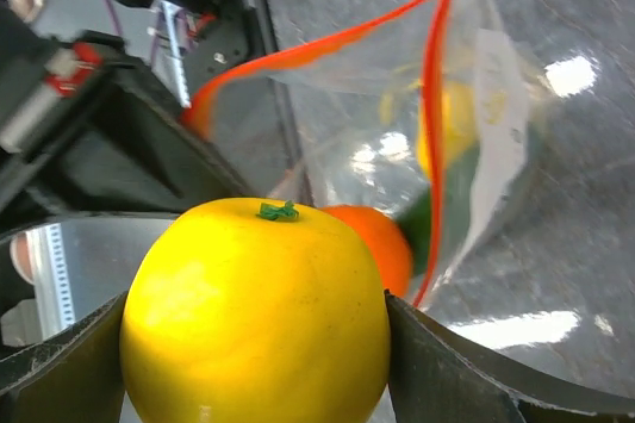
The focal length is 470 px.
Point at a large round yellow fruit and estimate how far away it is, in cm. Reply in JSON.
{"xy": [256, 338], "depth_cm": 10.3}
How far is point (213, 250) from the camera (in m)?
0.112
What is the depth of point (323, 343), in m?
0.106
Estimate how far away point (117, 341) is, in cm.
12.9
